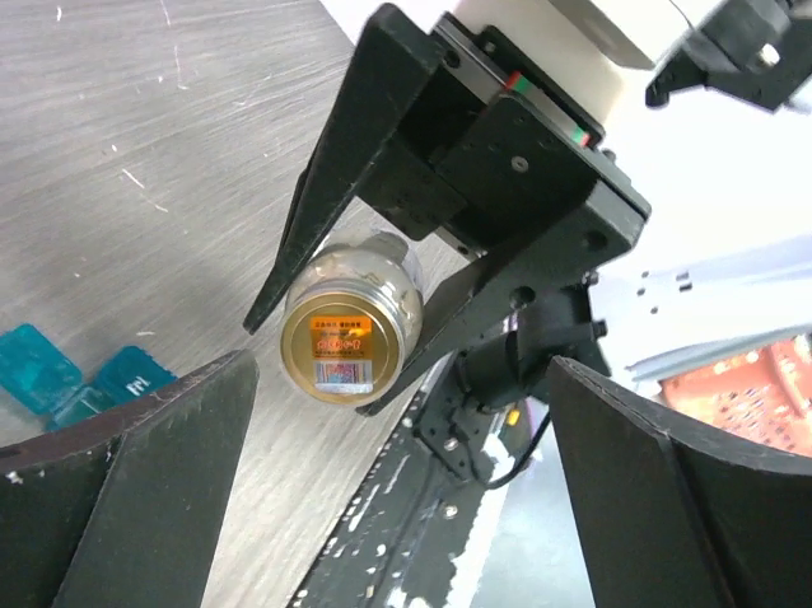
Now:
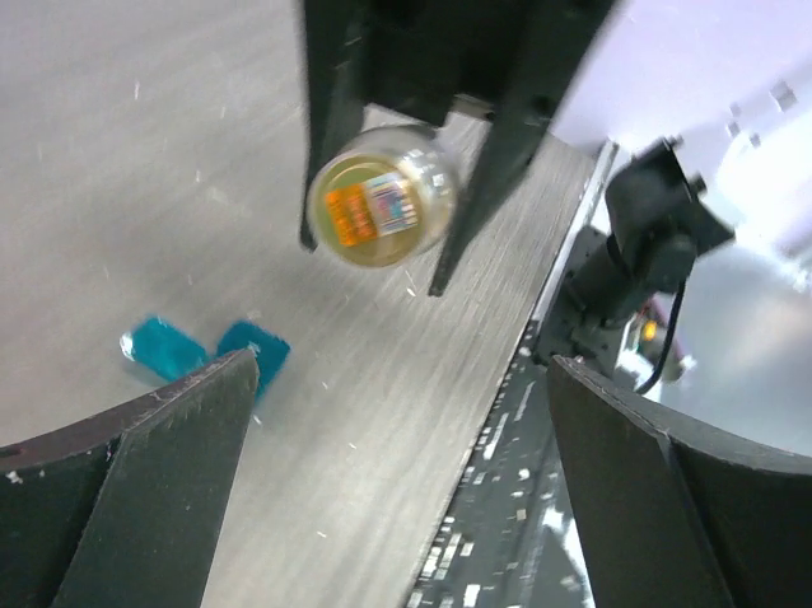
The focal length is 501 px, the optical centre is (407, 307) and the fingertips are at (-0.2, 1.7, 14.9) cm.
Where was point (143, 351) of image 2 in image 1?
[4, 369]
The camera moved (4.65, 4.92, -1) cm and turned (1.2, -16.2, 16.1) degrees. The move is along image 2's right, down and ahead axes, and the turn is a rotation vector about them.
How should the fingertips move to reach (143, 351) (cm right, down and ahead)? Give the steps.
Same point in image 1: (4, 369)
Lens distortion: small
Without the rotation = (4, 369) rotated by (-1.2, 16.2, -16.1) degrees = (223, 445)
Parallax in y = 445 − 351 = 94 px
Pixels from centre = 445 − 307 = 138 px
Depth = (focal length × move down − pixels from centre × move ahead) ÷ parallax = (501 × 4.92 − 138 × (-1)) ÷ 94 = (2464.92 − (-138)) ÷ 94 = 2602.92 ÷ 94 = 27.7 cm
Right of the camera ≈ -14.8 cm
Down from the camera ≈ 2.5 cm
Offset = (right, down, depth) − fingertips = (-14.8, 2.5, 27.7) − (-0.2, 1.7, 14.9) = (-14.6, 0.8, 12.8) cm
Is that point where the fingertips would close? no
